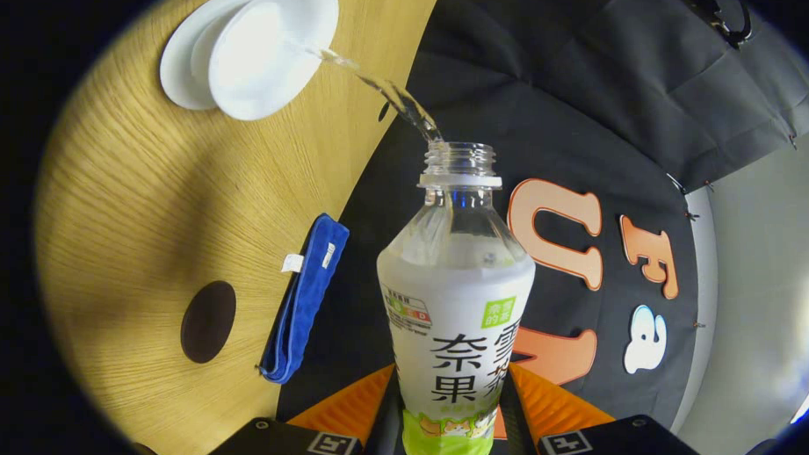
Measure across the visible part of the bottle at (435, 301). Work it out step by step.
Physical size ≈ 4.6 cm
Edge pixels: (381, 288), (518, 322)
Apparent size = √((518 − 381)² + (322 − 288)²) = 141 px
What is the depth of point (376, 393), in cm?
10.3
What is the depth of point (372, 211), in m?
0.56
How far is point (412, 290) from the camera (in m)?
0.08
